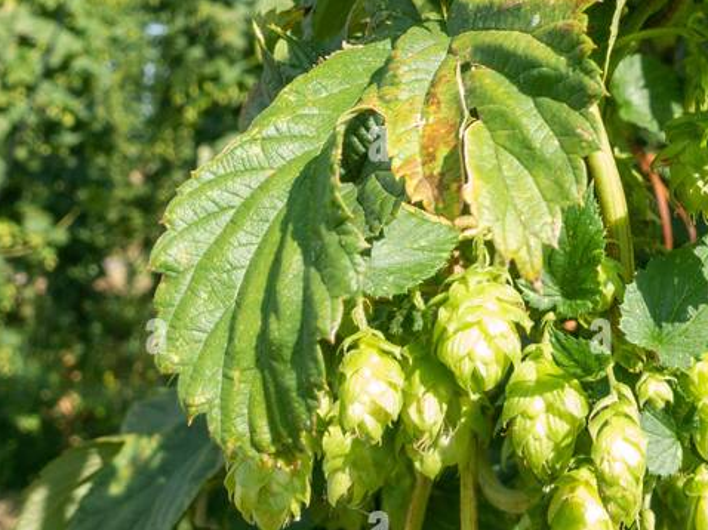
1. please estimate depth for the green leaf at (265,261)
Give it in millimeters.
~472 millimetres
